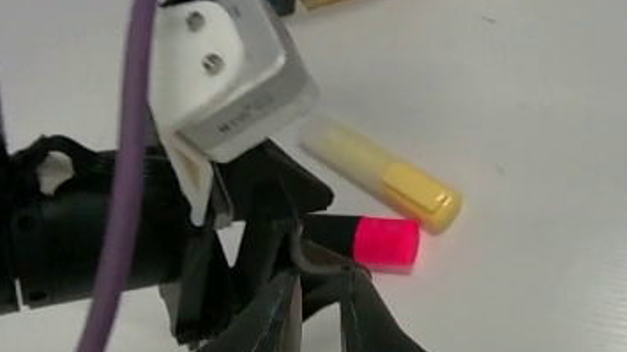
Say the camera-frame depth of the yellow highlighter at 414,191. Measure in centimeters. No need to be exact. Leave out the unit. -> 38
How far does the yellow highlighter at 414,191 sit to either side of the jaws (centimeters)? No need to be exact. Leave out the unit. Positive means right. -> +4
